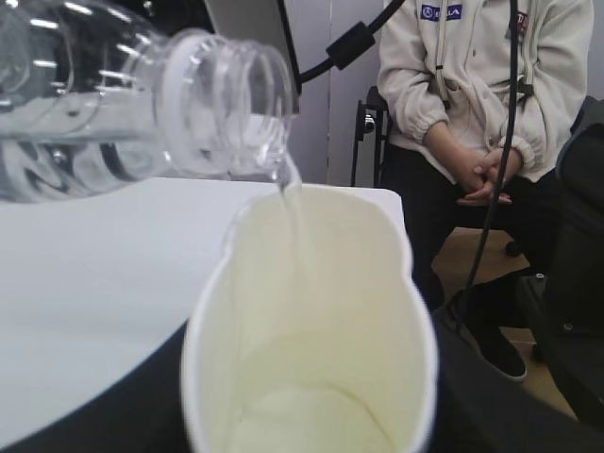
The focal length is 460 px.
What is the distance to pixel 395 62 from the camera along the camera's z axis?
1141mm

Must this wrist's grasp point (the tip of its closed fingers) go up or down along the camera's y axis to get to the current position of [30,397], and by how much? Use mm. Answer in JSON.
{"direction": "down", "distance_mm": 113}

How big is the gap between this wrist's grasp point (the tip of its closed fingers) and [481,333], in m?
1.474

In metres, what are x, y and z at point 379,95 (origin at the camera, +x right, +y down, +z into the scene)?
(0.208, -0.311, 1.248)

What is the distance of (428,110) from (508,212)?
34.7cm

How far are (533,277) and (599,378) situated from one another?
123 millimetres

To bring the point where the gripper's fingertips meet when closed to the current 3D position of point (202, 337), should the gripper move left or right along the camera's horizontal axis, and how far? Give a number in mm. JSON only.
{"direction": "left", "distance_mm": 23}

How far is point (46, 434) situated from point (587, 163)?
39.9 cm

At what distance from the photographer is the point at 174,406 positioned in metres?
0.077

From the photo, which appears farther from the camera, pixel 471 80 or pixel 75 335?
pixel 471 80

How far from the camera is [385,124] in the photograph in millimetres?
1287

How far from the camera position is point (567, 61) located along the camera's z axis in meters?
1.035

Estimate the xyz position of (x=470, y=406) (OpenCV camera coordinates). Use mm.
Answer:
(26, 30, 72)

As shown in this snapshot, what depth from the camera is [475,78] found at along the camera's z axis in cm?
112.3

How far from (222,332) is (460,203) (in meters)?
1.114

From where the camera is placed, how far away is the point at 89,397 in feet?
1.197

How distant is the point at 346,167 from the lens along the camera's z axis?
5.681 ft

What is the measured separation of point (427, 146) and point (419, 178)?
9.1 cm

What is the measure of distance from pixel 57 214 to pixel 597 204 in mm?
612

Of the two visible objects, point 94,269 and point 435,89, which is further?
point 435,89

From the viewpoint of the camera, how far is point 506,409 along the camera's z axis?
0.071 metres

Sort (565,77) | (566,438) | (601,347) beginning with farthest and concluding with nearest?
(565,77), (601,347), (566,438)

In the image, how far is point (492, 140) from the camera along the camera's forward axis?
3.771ft

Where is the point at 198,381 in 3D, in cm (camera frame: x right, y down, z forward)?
(-2.0, 3.3, 9.2)

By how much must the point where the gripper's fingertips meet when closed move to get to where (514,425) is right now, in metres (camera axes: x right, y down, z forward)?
(0.028, -0.002, -0.054)

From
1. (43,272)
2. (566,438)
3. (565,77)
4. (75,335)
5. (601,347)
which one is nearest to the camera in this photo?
(566,438)

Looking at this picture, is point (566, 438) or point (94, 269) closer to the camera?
point (566, 438)
